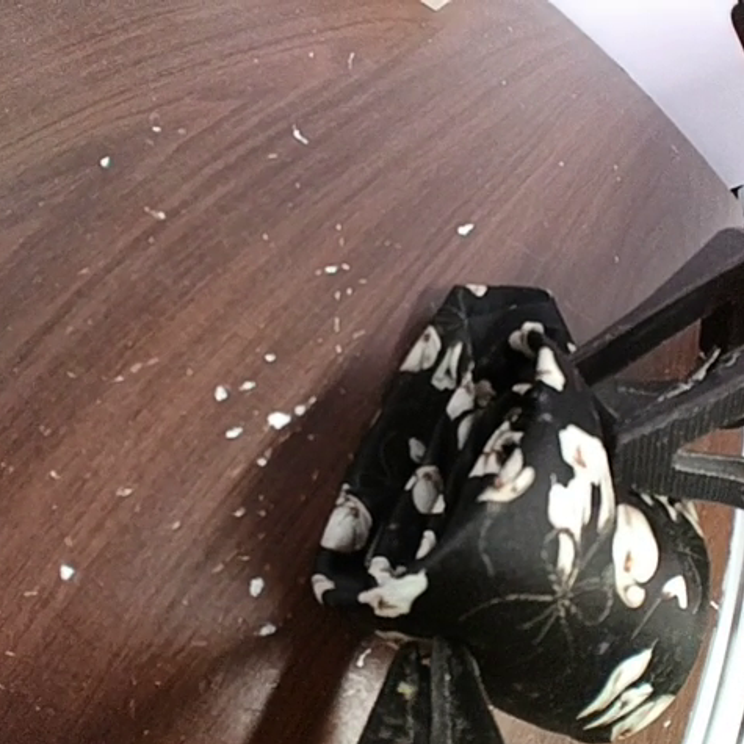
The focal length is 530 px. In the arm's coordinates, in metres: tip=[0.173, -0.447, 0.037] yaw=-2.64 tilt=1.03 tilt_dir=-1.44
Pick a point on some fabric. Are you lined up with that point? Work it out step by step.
Fabric: at (483, 531)
Where the gripper would land if lowered vertically: (431, 660)
Offset right in the picture ~ -0.008 m (measured in the arm's xy plane; from this camera angle, the point appears right of the landing spot)
Offset up in the picture ~ 0.020 m
Picture right, in the arm's axes = (cos(yaw), sin(yaw)) = (cos(-2.64), sin(-2.64)) = (-0.877, -0.481)
Picture up, in the arm's axes = (-sin(yaw), cos(yaw)) = (0.481, -0.877)
Move = offset right * picture right + offset up * picture up = -0.008 * (-0.877, -0.481) + 0.020 * (0.481, -0.877) = (0.017, -0.014) m
New position = tip + move = (0.173, -0.447) + (0.017, -0.014) = (0.190, -0.461) m
Distance to move = sqrt(0.017**2 + (-0.014)**2) = 0.022 m
Lined up (within 0.02 m)? 0.022 >= 0.02, so no
